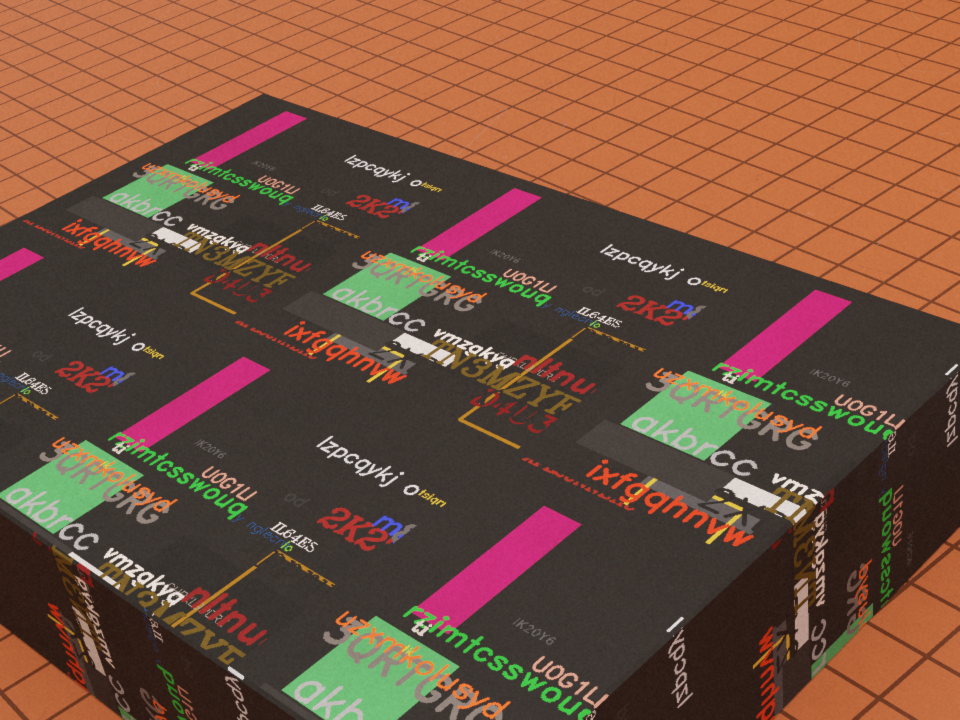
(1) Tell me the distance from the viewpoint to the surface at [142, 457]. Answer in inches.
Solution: 15.4 in
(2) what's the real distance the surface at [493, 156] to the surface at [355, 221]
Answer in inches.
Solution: 6.0 in
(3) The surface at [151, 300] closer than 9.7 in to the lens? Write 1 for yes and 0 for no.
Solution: 0
